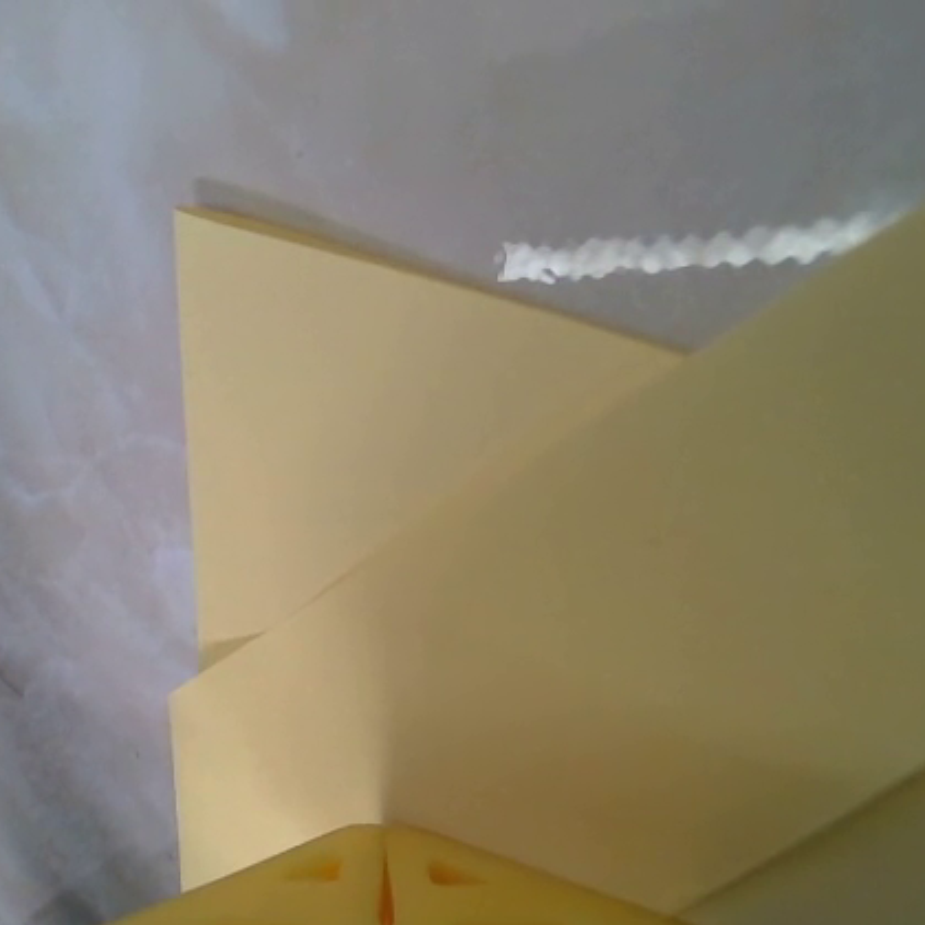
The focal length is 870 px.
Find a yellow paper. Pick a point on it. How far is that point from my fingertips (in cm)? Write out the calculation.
Where the fingertips would meet: pixel (398, 865), depth ≈ 9.3 cm
Yellow paper: pixel (659, 650), depth ≈ 6.0 cm
Forward = object depth - fingertip depth = 6.0 - 9.3 = -3.3 cm
Right of the fingertips ≈ 1.8 cm
Down from the fingertips ≈ -2.8 cm
Total distance = √(forward² + right² + down²) = √((-3.3)² + 1.8² + (-2.8)²) = 4.7 cm
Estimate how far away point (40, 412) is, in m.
0.116
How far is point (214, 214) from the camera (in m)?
0.078
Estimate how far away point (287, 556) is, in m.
0.087
